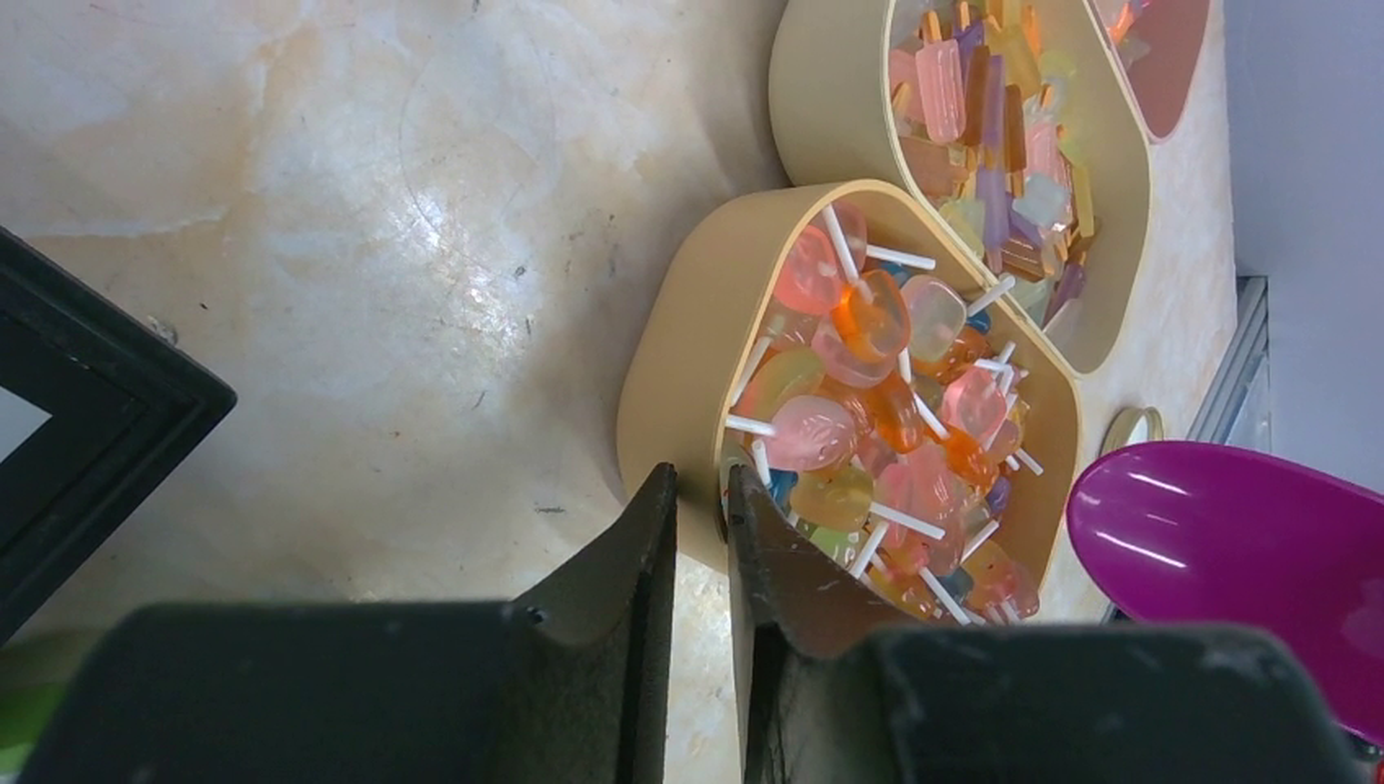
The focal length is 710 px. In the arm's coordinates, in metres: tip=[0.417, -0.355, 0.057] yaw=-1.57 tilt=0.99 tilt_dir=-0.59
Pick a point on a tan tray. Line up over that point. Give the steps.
Tan tray: pixel (714, 294)
Where the gripper would land: (608, 458)
Gap right in the image ≈ 0.007 m
Gap up in the image ≈ 0.040 m
Image right, in the arm's axes = (cos(yaw), sin(yaw)) = (cos(-1.57), sin(-1.57)) = (0.001, -1.000)
Image up, in the arm's axes = (-sin(yaw), cos(yaw)) = (1.000, 0.001)
Move = gap right · image right + gap up · image up = 0.007 · (0.001, -1.000) + 0.040 · (1.000, 0.001) = (0.040, -0.007) m
Target = tip + move = (0.417, -0.355) + (0.040, -0.007) = (0.457, -0.362) m
Length of the move = √(0.040² + (-0.007)²) = 0.041 m
Lined up before the move (within 0.02 m)? 0.041 ≥ 0.02, so no
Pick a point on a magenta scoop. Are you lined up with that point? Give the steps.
Magenta scoop: pixel (1223, 534)
Where the gripper would land: (608, 458)
Gap right in the image ≈ 0.143 m
Gap up in the image ≈ -0.026 m
Image right, in the arm's axes = (cos(yaw), sin(yaw)) = (cos(-1.57), sin(-1.57)) = (0.001, -1.000)
Image up, in the arm's axes = (-sin(yaw), cos(yaw)) = (1.000, 0.001)
Move = gap right · image right + gap up · image up = 0.143 · (0.001, -1.000) + (-0.026) · (1.000, 0.001) = (-0.026, -0.143) m
Target = tip + move = (0.417, -0.355) + (-0.026, -0.143) = (0.391, -0.498) m
Length of the move = √((-0.026)² + (-0.143)²) = 0.145 m
Lined up (within 0.02 m)? 0.145 ≥ 0.02, so no
